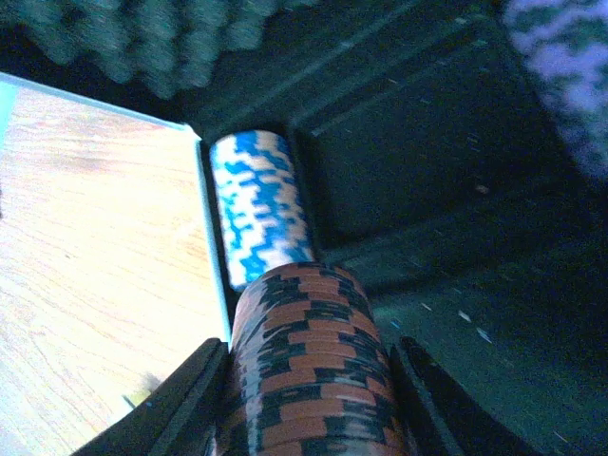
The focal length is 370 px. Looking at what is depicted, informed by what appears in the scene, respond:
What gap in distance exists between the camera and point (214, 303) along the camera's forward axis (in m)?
0.223

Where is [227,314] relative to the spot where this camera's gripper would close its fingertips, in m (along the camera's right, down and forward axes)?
(-0.038, 0.008, 0.081)

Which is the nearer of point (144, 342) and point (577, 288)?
point (577, 288)

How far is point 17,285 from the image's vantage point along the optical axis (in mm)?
367

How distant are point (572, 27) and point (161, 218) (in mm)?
242

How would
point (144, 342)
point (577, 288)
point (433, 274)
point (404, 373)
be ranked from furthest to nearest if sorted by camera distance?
1. point (144, 342)
2. point (433, 274)
3. point (577, 288)
4. point (404, 373)

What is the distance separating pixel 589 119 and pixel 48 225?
40.8 cm

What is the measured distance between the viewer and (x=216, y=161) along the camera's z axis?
0.179 meters

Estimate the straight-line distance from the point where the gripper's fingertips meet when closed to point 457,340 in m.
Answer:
0.077

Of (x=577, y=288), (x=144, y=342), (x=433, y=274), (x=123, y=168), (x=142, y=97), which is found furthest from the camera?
(x=123, y=168)

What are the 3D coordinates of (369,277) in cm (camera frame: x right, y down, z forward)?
(2.9, 2.2, 16.6)

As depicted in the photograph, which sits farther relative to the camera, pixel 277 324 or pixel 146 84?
pixel 146 84

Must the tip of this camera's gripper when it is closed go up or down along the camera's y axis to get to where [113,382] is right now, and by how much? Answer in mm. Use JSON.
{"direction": "down", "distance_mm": 77}

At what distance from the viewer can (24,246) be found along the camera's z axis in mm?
373

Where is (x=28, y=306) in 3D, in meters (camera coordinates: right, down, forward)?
(-0.260, 0.074, 0.347)

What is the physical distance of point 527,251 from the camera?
0.136 metres

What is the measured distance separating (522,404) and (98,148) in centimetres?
34.7

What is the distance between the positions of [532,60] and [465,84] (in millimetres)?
36

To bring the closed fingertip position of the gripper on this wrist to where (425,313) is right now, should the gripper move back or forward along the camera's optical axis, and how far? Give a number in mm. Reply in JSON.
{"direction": "forward", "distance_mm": 57}

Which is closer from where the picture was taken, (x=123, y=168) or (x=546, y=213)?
(x=546, y=213)

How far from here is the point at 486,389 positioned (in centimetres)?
13.7

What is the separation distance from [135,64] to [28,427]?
327 millimetres

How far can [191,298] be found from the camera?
23.4 cm

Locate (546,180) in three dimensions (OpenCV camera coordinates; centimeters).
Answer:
(8.8, -1.7, 13.5)

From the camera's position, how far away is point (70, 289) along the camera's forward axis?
1.023ft

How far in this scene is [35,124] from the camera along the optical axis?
0.401 meters
